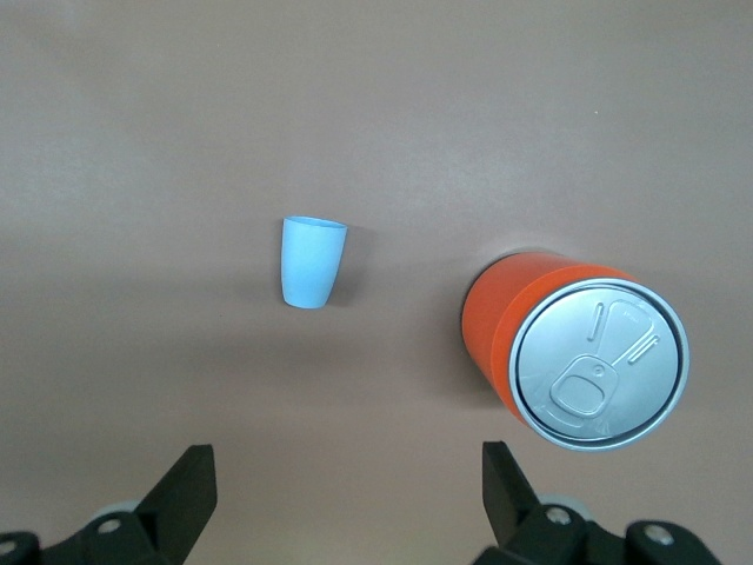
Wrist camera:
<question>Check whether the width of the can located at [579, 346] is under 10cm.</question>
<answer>nope</answer>
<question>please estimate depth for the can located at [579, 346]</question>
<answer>about 41.3cm</answer>
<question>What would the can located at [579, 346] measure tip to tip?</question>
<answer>about 24.6cm</answer>
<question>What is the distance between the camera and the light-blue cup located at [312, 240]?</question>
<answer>about 54.6cm</answer>
